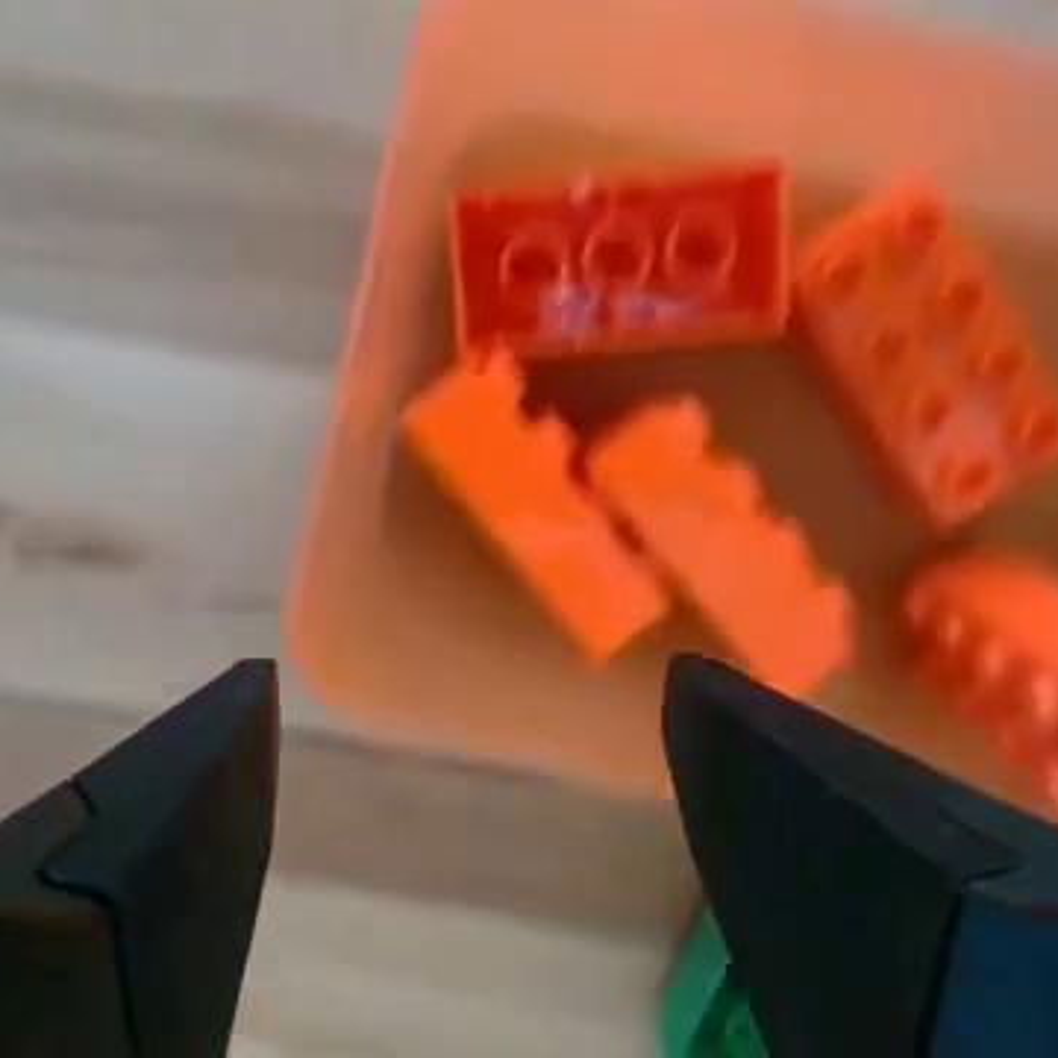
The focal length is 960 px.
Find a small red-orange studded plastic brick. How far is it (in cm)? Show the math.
Pixel: (912, 321)
Edges: (843, 218), (1012, 483)
Size in pixels = sqrt((1012 - 843)^2 + (483 - 218)^2) = 314 px
Real size: about 6.3 cm
Distance from the camera = focal length * real size / size in pixels = 960 * 6.3 / 314 = 19.3 cm
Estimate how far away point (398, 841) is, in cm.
24.4
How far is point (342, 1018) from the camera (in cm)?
25.8
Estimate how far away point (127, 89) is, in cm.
20.4
